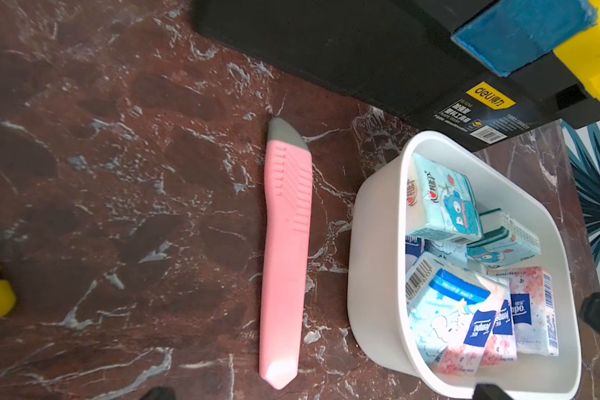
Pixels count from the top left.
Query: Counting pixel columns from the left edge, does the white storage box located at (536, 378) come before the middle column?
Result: no
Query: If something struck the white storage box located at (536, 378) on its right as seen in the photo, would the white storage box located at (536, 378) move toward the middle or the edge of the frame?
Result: the middle
